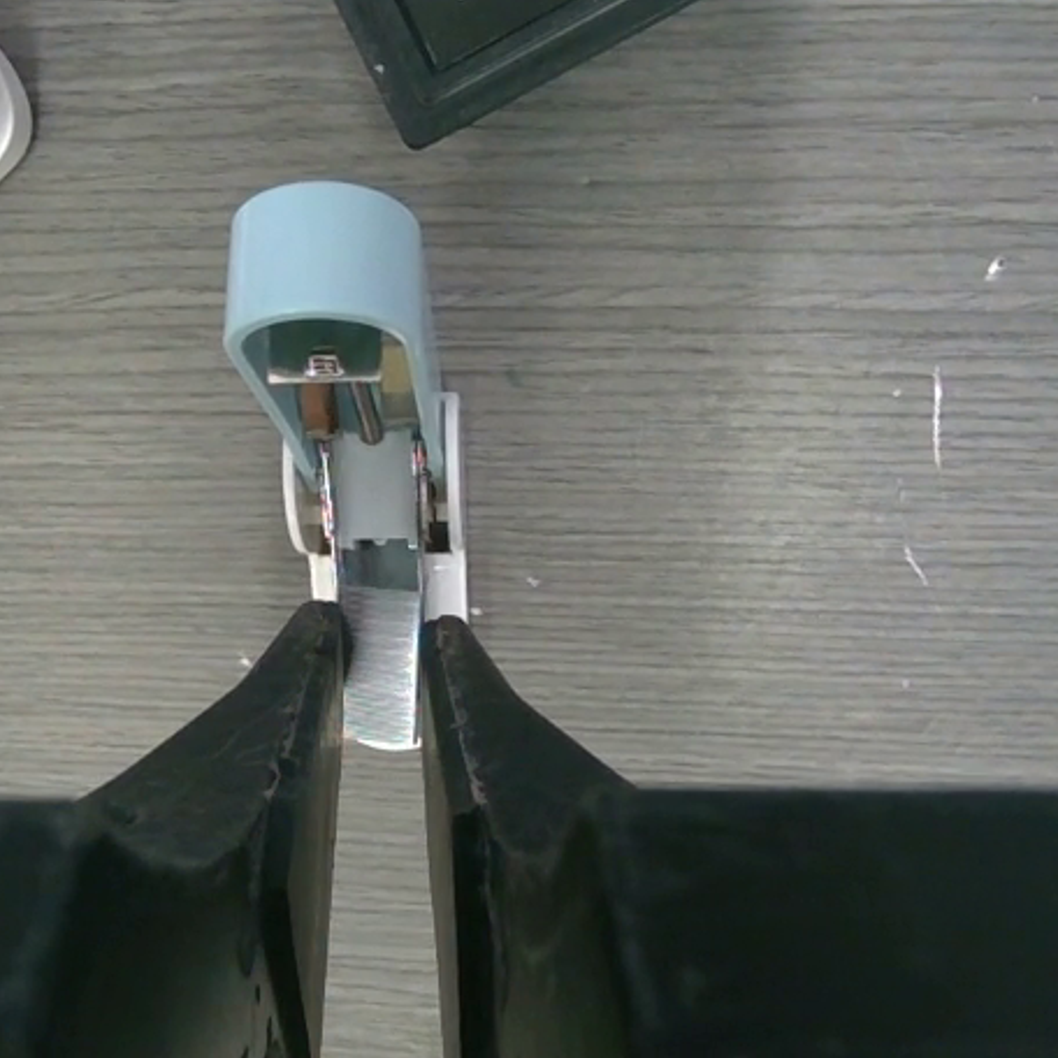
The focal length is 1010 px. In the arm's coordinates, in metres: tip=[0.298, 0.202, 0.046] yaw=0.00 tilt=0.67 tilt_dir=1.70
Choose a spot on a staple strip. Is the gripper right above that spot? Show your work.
Staple strip: at (379, 690)
Spot straight below the gripper: (387, 617)
Offset right in the picture: about -0.001 m
Offset up in the picture: about -0.013 m
Picture right, in the arm's axes = (cos(yaw), sin(yaw)) = (cos(0.00), sin(0.00)) = (1.000, 0.000)
Picture up, in the arm's axes = (-sin(yaw), cos(yaw)) = (0.000, 1.000)
Move = offset right * picture right + offset up * picture up = -0.001 * (1.000, 0.000) + (-0.013) * (0.000, 1.000) = (-0.001, -0.013) m
New position = tip + move = (0.298, 0.202) + (-0.001, -0.013) = (0.297, 0.189) m
Length of the move = sqrt((-0.001)^2 + (-0.013)^2) = 0.013 m
Lined up (within 0.02 m)? 0.013 < 0.02, so yes
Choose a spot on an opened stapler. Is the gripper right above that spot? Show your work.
Opened stapler: at (332, 293)
Spot straight below the gripper: (387, 617)
Offset right in the picture: about 0.000 m
Offset up in the picture: about 0.049 m
Picture right, in the arm's axes = (cos(yaw), sin(yaw)) = (cos(0.00), sin(0.00)) = (1.000, 0.000)
Picture up, in the arm's axes = (-sin(yaw), cos(yaw)) = (0.000, 1.000)
Move = offset right * picture right + offset up * picture up = 0.000 * (1.000, 0.000) + 0.049 * (0.000, 1.000) = (0.000, 0.049) m
New position = tip + move = (0.298, 0.202) + (0.000, 0.049) = (0.298, 0.251) m
Length of the move = sqrt(0.000^2 + 0.049^2) = 0.049 m
Lined up (within 0.02 m)? 0.049 >= 0.02, so no
